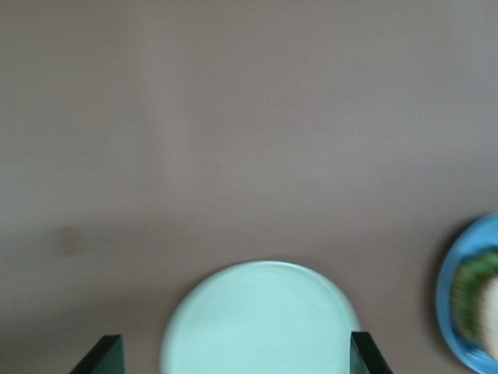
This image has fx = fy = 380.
the plate located at 254,356 height off gripper centerline, wrist view: Down: 5 inches
the plate located at 254,356 distance along gripper axis: 9 inches
